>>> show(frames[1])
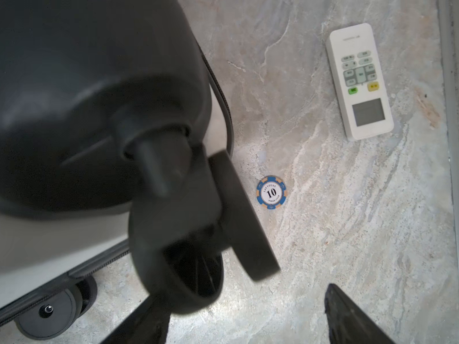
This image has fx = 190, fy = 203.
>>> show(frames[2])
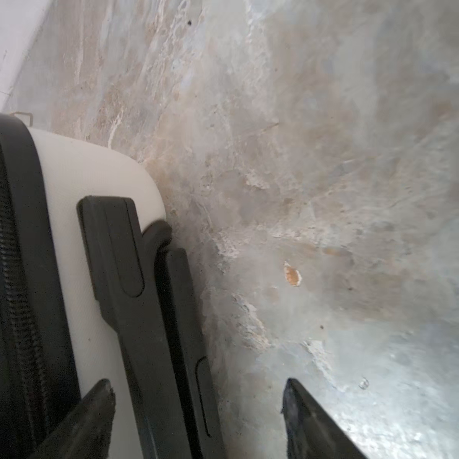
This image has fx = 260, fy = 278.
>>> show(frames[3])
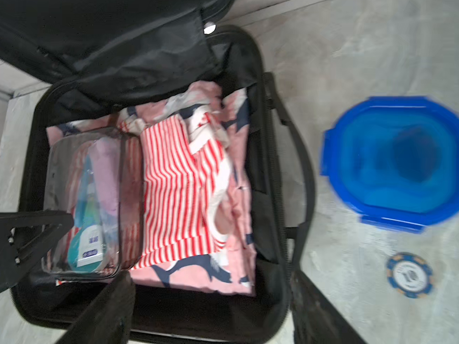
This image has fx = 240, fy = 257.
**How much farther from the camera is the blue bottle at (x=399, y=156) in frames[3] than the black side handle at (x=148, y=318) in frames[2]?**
6.1 cm

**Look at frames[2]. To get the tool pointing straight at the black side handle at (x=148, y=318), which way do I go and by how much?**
left by 1.7 cm and up by 1.2 cm

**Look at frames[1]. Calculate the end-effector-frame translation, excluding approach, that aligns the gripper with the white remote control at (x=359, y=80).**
right by 15.0 cm and up by 8.8 cm

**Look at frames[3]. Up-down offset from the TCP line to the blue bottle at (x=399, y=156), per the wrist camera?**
up by 0.5 cm

